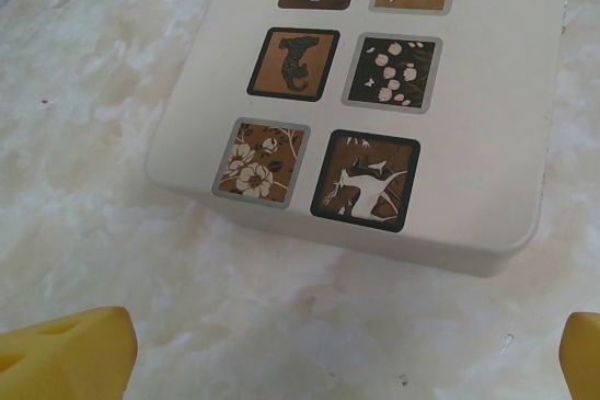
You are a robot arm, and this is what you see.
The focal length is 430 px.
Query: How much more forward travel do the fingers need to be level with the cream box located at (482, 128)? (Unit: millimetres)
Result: 94 millimeters
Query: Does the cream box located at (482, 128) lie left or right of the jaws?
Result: right
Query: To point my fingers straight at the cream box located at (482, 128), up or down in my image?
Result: up
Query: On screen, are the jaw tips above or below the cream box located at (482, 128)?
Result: below
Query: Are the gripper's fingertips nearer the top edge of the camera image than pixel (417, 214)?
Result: no
